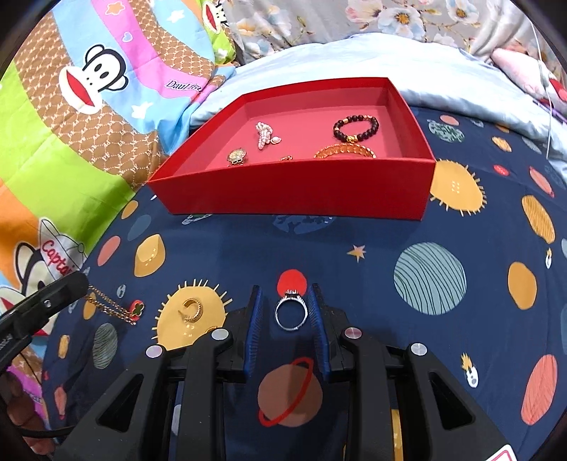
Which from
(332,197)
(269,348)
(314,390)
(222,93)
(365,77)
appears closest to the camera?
(314,390)

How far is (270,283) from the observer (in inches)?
5.44

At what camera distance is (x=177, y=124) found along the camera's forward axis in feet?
1.203

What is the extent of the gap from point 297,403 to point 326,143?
0.236 m

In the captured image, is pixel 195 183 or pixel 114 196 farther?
pixel 114 196

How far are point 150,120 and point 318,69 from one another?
38.1cm

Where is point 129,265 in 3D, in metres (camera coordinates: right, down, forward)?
(-0.165, 0.028, 0.190)

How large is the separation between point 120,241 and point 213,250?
0.165 m

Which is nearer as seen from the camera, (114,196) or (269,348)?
(269,348)

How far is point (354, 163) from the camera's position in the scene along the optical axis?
0.113 metres

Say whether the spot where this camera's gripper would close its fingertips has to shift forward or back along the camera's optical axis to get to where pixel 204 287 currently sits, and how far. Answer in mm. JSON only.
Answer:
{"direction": "forward", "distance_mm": 21}

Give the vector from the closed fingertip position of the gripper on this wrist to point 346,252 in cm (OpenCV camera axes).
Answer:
(3.8, -2.8, 0.6)

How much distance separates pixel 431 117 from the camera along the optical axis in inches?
8.80

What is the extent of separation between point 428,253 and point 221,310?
139 mm

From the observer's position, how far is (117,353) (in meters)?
0.128

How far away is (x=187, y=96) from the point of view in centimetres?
39.9

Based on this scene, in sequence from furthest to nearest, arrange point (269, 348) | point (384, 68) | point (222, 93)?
1. point (222, 93)
2. point (384, 68)
3. point (269, 348)

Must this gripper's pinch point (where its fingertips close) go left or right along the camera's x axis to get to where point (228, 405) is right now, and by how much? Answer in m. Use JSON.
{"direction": "left", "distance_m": 0.033}

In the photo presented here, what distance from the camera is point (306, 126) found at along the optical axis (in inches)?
10.36

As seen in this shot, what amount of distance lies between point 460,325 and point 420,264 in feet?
0.152

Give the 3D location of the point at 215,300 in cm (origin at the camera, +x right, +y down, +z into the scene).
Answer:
(-4.8, 4.3, 14.1)

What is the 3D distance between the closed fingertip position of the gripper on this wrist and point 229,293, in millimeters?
41

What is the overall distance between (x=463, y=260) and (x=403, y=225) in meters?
0.050

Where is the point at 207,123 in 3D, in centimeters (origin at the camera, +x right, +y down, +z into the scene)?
(-10.3, -15.2, 25.0)

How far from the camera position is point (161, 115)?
346 millimetres

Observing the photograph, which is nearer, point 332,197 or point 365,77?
point 332,197

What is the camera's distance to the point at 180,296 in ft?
0.491
